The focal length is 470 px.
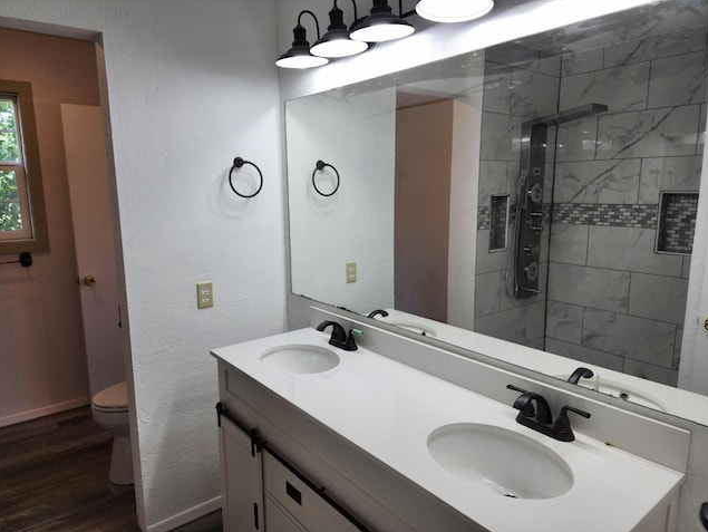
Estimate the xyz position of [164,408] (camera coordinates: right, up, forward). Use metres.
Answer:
(-0.84, -0.63, 2.10)

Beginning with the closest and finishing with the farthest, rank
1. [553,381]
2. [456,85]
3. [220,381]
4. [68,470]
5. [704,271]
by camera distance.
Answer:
[704,271], [553,381], [456,85], [220,381], [68,470]

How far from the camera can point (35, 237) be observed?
3.03 meters

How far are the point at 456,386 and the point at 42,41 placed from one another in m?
3.20

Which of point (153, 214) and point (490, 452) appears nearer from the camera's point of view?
point (490, 452)

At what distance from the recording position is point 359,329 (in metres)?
1.95

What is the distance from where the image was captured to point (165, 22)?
1915 millimetres

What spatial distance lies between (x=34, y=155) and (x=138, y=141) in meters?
1.56

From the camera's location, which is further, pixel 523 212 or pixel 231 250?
pixel 231 250

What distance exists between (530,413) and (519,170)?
72cm

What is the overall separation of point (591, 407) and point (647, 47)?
35.0 inches

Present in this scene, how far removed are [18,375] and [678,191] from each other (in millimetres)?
3666

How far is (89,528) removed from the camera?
217 centimetres

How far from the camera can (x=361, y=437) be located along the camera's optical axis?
120cm

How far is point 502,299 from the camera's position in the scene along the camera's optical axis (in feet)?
5.03

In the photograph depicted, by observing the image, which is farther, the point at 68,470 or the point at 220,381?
the point at 68,470

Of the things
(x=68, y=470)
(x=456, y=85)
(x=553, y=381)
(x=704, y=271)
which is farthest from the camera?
(x=68, y=470)

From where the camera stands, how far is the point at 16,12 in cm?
161

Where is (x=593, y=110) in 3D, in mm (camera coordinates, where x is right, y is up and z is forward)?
(632, 408, 1246)

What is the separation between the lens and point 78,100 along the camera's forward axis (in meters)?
3.09

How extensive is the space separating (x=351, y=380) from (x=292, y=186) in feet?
3.65

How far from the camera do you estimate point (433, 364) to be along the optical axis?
162 centimetres

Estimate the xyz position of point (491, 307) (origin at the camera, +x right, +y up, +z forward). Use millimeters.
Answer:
(455, -137, 1570)
